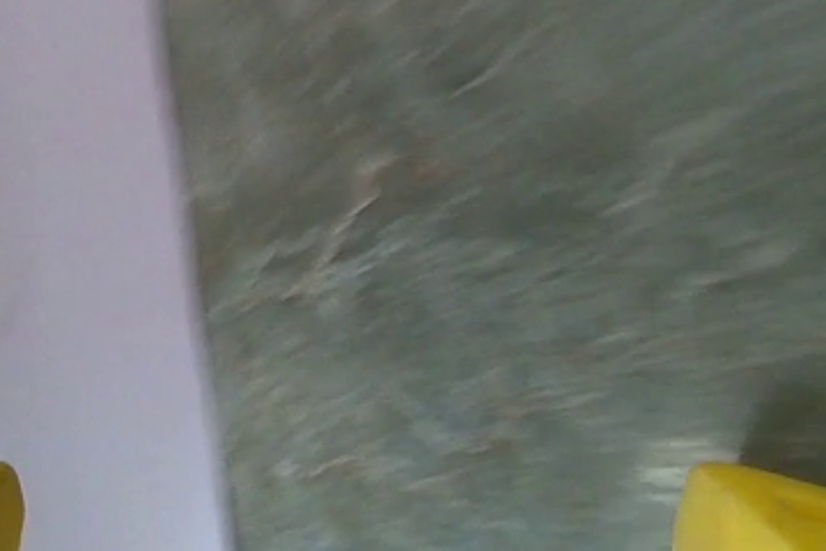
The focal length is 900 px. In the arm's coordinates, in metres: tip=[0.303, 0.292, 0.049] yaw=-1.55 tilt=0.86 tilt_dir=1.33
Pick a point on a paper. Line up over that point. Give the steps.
Paper: pixel (1, 19)
Spot straight below the gripper: (536, 408)
Offset right in the image ≈ -0.151 m
Offset up in the image ≈ 0.039 m
Image right, in the arm's axes = (cos(yaw), sin(yaw)) = (cos(-1.55), sin(-1.55)) = (0.021, -1.000)
Image up, in the arm's axes = (-sin(yaw), cos(yaw)) = (1.000, 0.021)
Move = offset right · image right + offset up · image up = -0.151 · (0.021, -1.000) + 0.039 · (1.000, 0.021) = (0.036, 0.152) m
New position = tip + move = (0.303, 0.292) + (0.036, 0.152) = (0.339, 0.444) m
Distance to move = √(0.036² + 0.152²) = 0.156 m
Lined up before moving (within 0.02 m)? 0.156 ≥ 0.02, so no
